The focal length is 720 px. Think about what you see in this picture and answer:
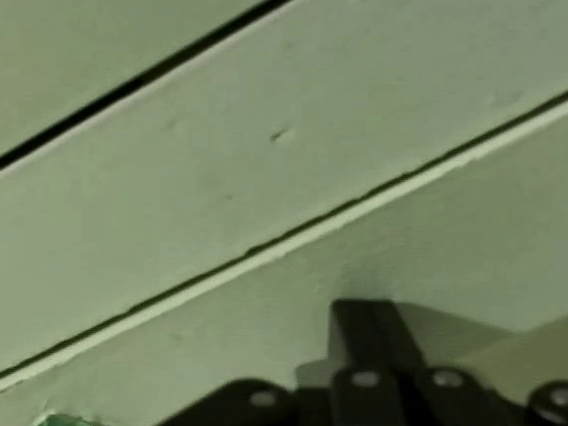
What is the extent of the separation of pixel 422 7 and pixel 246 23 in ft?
0.13

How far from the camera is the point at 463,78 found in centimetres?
16.9

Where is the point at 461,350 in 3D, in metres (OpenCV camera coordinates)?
(0.043, 0.034, 0.179)

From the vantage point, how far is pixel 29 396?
18.6cm

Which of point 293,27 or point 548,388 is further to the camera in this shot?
point 293,27

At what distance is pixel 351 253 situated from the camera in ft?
0.56

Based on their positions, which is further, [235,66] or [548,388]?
[235,66]

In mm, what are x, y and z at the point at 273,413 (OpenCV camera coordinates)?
(-2, 32, 113)

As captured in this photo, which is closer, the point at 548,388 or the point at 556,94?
the point at 548,388

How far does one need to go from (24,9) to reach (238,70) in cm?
5.1

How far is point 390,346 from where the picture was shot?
14.2 centimetres

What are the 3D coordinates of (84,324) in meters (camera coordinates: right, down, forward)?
(-0.052, 0.029, 0.184)

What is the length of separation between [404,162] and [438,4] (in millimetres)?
35

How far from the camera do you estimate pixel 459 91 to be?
169mm

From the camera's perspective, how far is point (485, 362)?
180 mm

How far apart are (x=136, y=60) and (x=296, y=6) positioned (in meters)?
0.04

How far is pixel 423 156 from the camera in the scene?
17.3 cm

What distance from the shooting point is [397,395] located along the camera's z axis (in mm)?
121

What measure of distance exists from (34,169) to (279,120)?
61 millimetres

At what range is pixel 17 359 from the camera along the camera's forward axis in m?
0.19

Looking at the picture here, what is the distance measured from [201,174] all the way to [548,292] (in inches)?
3.40
